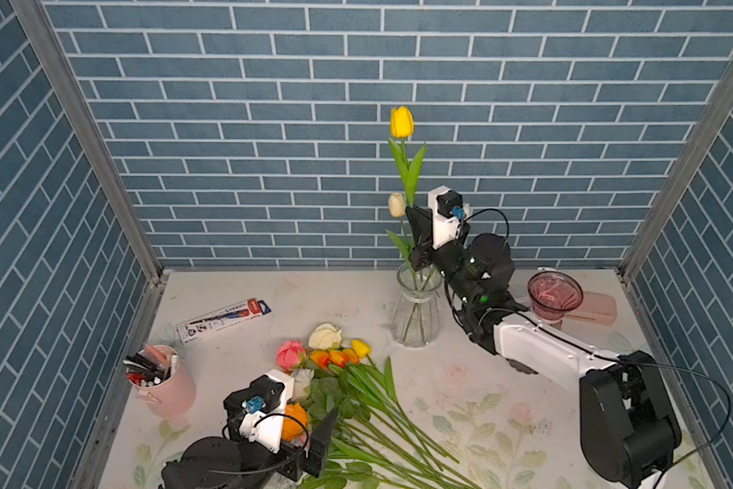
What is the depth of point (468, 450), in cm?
93.9
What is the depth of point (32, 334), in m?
0.82
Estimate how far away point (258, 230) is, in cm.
118.7
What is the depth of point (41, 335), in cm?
84.4
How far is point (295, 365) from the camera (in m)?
1.00
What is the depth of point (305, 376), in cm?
95.5
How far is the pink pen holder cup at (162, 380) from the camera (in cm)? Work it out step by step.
Endpoints: (141, 399), (184, 362)
Actual size ≈ 9.9 cm
Apparent size = √((184 - 141)² + (399 - 362)²) = 57 px
Focal length ≈ 500 px
Distance = focal length × actual size / apparent size = 500 × 9.9 / 57 = 86.8 cm
